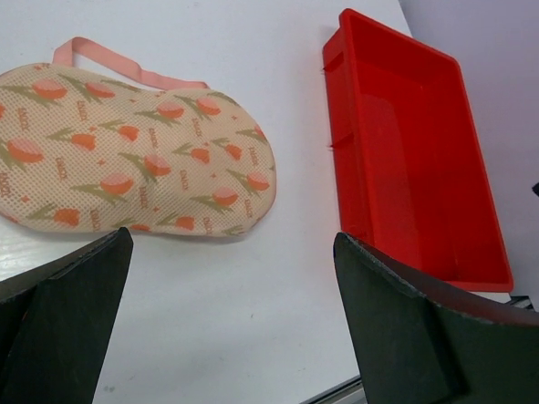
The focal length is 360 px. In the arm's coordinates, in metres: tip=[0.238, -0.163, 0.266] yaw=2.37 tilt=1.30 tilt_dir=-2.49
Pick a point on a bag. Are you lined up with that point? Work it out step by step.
Bag: pixel (67, 148)
Where the gripper would land if it went straight down: (118, 293)
Gap right in the picture ≈ -0.073 m
Gap up in the picture ≈ 0.127 m
Picture right, in the arm's axes = (cos(yaw), sin(yaw)) = (cos(2.37), sin(2.37)) = (-0.717, 0.697)
Picture up, in the arm's axes = (-sin(yaw), cos(yaw)) = (-0.697, -0.717)
Move = gap right × picture right + gap up × picture up = -0.073 × (-0.717, 0.697) + 0.127 × (-0.697, -0.717) = (-0.036, -0.142) m
Goal = tip + move = (0.238, -0.163) + (-0.036, -0.142) = (0.202, -0.305) m
Distance to move = √((-0.036)² + (-0.142)²) = 0.146 m
Lined up (within 0.02 m)? 0.146 ≥ 0.02, so no
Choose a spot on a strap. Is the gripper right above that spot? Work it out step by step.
Strap: pixel (79, 45)
Where the gripper would land if it went straight down: (118, 293)
Gap right in the picture ≈ -0.086 m
Gap up in the picture ≈ 0.276 m
Picture right, in the arm's axes = (cos(yaw), sin(yaw)) = (cos(2.37), sin(2.37)) = (-0.717, 0.697)
Picture up, in the arm's axes = (-sin(yaw), cos(yaw)) = (-0.697, -0.717)
Move = gap right × picture right + gap up × picture up = -0.086 × (-0.717, 0.697) + 0.276 × (-0.697, -0.717) = (-0.131, -0.258) m
Goal = tip + move = (0.238, -0.163) + (-0.131, -0.258) = (0.107, -0.421) m
Distance to move = √((-0.131)² + (-0.258)²) = 0.289 m
Lined up (within 0.02 m)? 0.289 ≥ 0.02, so no
